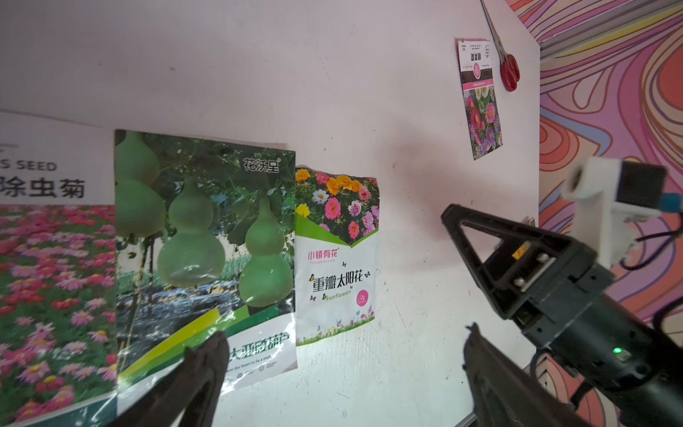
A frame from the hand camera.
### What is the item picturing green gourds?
It is a packet of gourd seeds.

### please estimate depth for the green gourd packet located at (204, 240)
16.8 cm.

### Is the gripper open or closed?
The gripper is open.

### Can you estimate how far the spot at (250, 259) is from the spot at (303, 362)?
10.4 cm.

### For the log: distance between the green gourd packet located at (204, 240) and the mixed-flower packet located at (336, 258)?
11.5 cm.

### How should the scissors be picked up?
Grip them by the handle and keep clear of the blades.

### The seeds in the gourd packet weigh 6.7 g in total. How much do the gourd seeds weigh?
6.7 g in total

### Please tell me the depth of the mixed-flower packet located at (336, 258) as seen from the camera.
23.3 cm.

